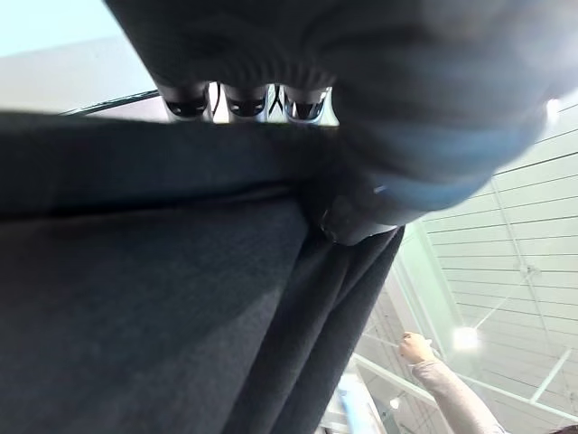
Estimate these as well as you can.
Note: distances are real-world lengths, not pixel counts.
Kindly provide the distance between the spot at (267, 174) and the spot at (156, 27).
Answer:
5.0 cm.
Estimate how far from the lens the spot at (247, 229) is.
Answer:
11.0 cm.
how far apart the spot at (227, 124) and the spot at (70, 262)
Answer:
5.6 cm.
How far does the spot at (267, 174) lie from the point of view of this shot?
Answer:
10.1 cm.
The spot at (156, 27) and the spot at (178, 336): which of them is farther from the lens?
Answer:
The spot at (178, 336).
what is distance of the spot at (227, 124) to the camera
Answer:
8.4 cm.
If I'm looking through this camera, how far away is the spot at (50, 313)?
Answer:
6.7 cm.
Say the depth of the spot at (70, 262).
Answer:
7.3 cm.
